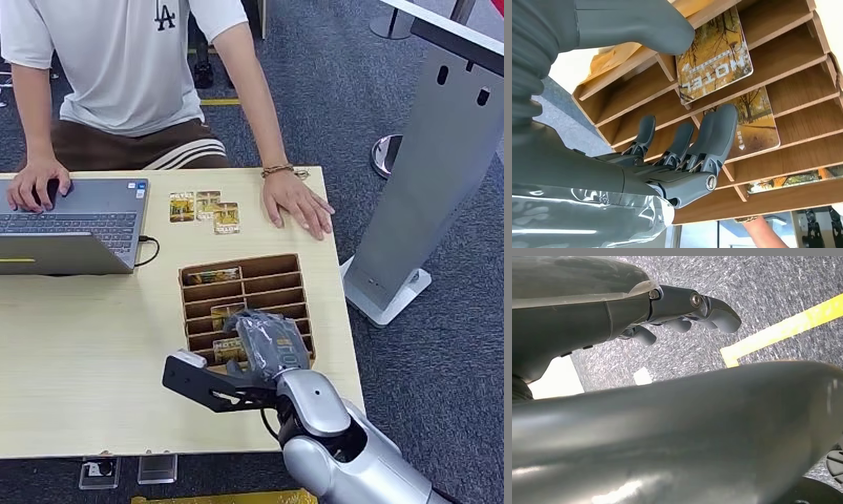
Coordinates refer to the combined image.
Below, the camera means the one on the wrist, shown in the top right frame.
Of the surface at (775, 97) and the surface at (601, 110), the shallower in depth is the surface at (775, 97).
The hotel card at (713, 54) sits 0.140 meters from the camera.
Checking the surface at (568, 137) against the surface at (778, 23), the farther from the camera turns out to be the surface at (568, 137).
